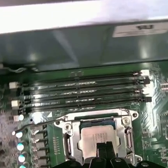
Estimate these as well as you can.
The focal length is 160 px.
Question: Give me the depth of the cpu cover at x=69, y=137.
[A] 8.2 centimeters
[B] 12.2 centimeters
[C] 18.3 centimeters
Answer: [C]

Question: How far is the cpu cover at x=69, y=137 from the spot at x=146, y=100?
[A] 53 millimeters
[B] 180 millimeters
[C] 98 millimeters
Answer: [C]

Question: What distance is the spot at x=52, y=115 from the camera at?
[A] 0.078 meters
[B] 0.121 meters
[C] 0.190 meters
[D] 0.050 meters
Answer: [C]

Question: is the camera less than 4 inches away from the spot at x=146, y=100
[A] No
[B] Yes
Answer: [A]

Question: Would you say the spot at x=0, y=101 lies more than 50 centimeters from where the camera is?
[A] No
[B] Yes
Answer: [A]

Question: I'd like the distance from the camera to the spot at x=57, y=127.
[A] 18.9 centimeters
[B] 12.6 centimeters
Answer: [A]

